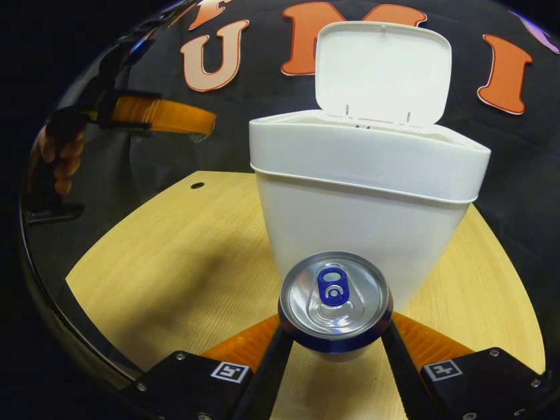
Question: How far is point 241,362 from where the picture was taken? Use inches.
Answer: Depth: 3 inches.

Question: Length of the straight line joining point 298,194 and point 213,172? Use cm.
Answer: Approximately 72 centimetres.

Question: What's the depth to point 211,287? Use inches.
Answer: It's 14 inches away.

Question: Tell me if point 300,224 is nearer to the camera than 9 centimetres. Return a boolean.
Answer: false

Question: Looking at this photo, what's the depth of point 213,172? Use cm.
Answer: Its depth is about 83 centimetres.

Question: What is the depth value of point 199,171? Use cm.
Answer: Roughly 87 centimetres from the viewpoint.

